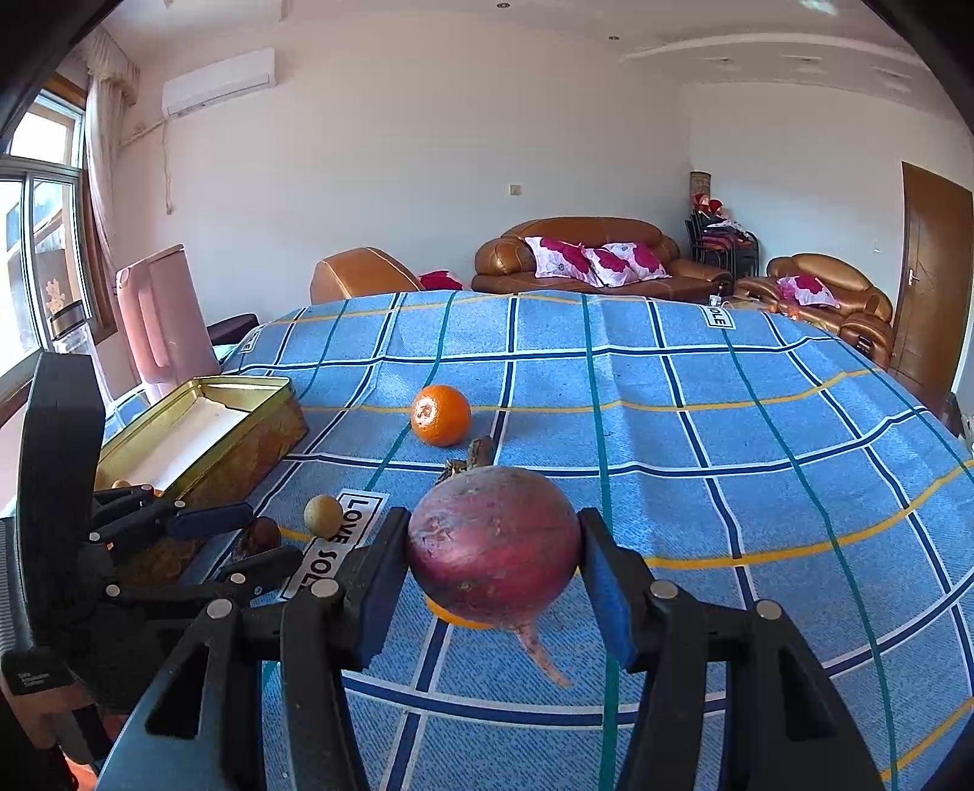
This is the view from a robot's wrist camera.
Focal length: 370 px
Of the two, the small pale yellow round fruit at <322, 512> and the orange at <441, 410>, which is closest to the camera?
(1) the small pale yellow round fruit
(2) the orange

1

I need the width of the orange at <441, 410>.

4 centimetres

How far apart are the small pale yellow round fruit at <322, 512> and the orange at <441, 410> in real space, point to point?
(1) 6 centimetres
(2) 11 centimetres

2

